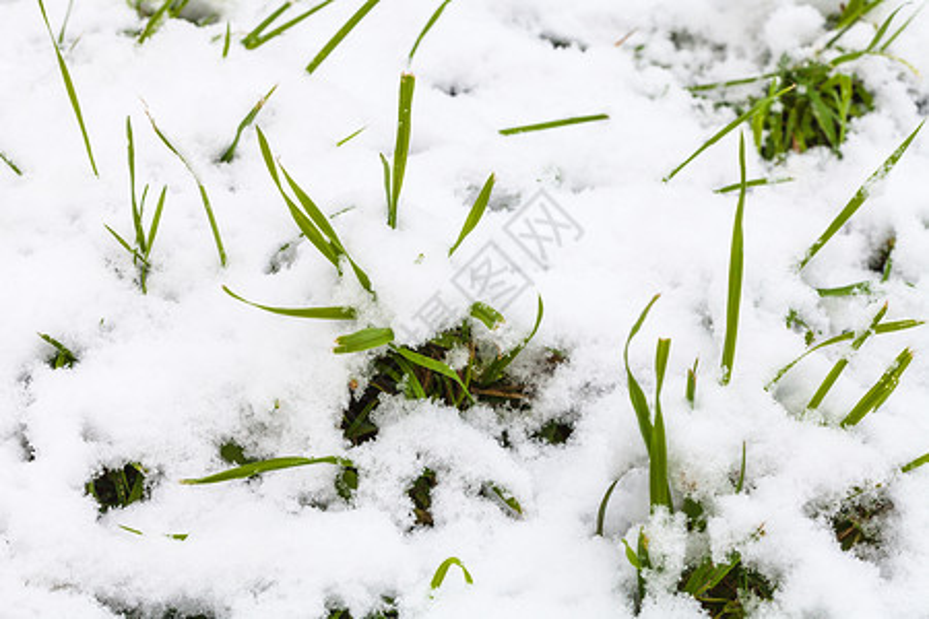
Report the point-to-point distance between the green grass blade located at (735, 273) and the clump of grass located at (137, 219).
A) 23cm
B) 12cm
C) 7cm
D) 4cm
A

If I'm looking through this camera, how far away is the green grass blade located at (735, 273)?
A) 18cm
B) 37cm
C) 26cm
B

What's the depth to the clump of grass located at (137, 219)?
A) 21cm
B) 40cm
B

